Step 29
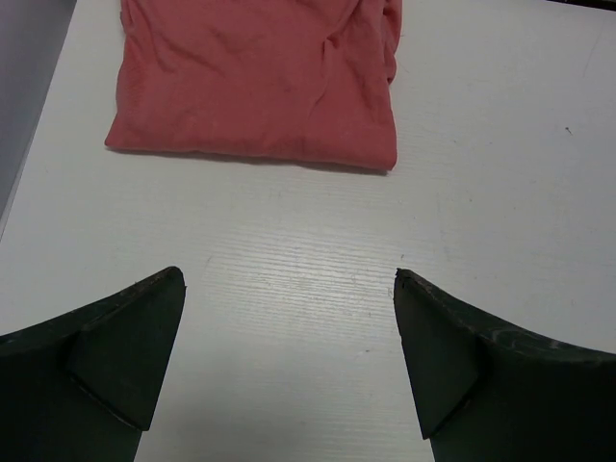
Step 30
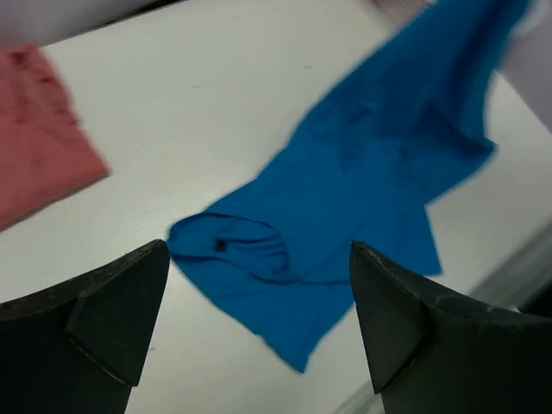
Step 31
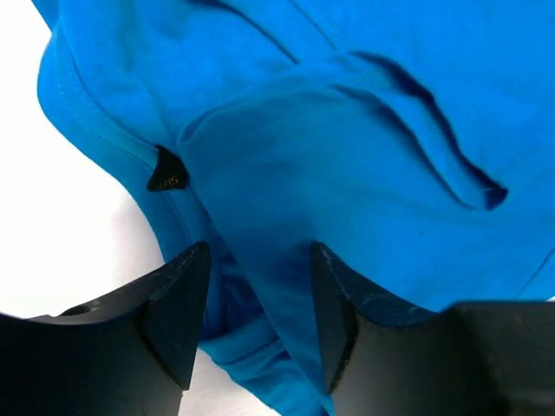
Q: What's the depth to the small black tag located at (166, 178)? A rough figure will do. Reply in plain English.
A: I'd estimate 13 centimetres.
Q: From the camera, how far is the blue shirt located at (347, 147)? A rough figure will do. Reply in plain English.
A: Somewhere near 14 centimetres.
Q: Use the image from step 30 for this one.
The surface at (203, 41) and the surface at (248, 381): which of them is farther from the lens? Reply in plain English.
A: I'd go with the surface at (203, 41).
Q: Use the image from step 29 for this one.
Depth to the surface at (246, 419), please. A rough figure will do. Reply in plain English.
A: Estimated at 28 centimetres.
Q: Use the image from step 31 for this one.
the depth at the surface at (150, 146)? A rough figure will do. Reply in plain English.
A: Around 12 centimetres.
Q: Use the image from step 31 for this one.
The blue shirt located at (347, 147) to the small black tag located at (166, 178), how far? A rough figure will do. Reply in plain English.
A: They're about 7 centimetres apart.
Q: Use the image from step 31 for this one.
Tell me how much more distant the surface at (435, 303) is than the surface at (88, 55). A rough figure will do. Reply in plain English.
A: The surface at (435, 303) sits 5 centimetres further back.
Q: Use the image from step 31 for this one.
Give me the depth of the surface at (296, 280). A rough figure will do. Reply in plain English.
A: The camera is 15 centimetres from the surface at (296, 280).
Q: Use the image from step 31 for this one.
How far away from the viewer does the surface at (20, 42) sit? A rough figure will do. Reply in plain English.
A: I'd say 12 centimetres.
